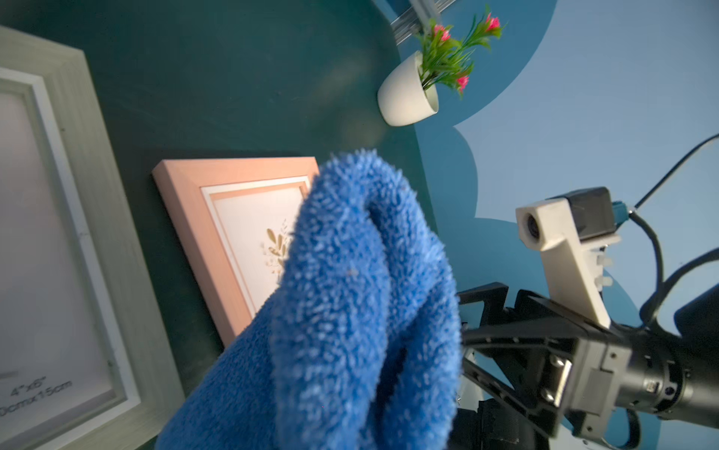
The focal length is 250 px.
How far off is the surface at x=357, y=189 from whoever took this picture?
I'd estimate 6.1 centimeters.
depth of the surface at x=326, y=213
The surface at x=326, y=213 sits about 5.9 centimeters away.
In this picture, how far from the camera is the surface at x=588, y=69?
About 42.2 centimeters.
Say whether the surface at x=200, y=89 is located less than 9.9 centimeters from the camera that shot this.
No.
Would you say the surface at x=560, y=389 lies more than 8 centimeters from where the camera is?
Yes.
